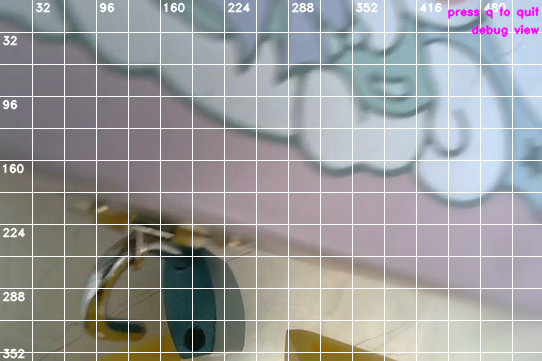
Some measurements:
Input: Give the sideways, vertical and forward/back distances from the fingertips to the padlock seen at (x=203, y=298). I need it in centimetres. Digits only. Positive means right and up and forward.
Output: -0.8, 2.3, -0.9
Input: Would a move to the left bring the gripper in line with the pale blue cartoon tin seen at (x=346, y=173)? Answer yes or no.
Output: no
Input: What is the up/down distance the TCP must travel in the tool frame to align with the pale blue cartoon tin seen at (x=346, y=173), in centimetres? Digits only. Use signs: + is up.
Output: 5.8
